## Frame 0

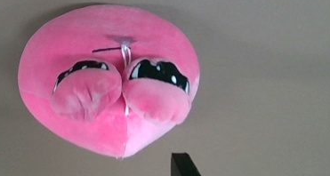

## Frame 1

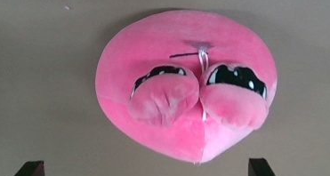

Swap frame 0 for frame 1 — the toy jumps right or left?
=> right
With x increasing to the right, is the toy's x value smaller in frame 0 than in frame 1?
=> yes
